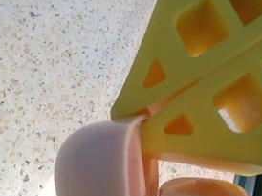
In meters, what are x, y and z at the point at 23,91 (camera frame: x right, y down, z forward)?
(-0.068, -0.005, 0.258)

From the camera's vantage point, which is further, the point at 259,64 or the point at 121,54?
the point at 121,54

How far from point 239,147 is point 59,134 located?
21.1cm

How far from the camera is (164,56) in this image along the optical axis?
0.264ft

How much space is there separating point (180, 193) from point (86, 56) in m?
0.233

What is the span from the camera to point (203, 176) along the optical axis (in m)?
0.384

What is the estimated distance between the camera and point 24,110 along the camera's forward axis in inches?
10.09

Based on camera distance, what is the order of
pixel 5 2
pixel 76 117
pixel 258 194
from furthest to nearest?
1. pixel 258 194
2. pixel 76 117
3. pixel 5 2

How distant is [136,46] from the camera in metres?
0.346

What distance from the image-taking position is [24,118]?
25.5 cm

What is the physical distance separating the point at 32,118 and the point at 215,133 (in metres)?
0.201

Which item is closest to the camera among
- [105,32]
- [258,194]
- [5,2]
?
[5,2]

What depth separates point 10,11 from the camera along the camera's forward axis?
0.854ft

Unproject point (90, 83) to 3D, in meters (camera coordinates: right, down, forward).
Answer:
(-0.030, -0.011, 0.299)

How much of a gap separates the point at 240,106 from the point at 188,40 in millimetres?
19

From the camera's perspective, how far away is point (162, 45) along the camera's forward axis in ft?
0.265

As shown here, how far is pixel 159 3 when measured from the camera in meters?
0.082

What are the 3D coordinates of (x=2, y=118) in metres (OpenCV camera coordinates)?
(-0.077, 0.013, 0.245)

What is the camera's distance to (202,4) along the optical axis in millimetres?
79

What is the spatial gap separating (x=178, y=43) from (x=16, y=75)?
196 millimetres

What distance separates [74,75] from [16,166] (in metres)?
0.078

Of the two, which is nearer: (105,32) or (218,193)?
(218,193)

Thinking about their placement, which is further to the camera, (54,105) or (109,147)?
(54,105)
